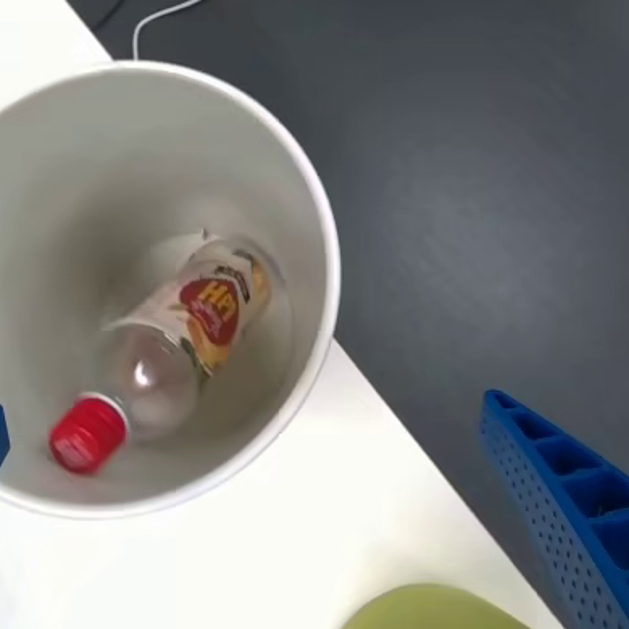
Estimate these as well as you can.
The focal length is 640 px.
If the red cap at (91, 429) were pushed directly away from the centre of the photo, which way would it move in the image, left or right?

Left

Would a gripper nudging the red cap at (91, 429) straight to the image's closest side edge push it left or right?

Left

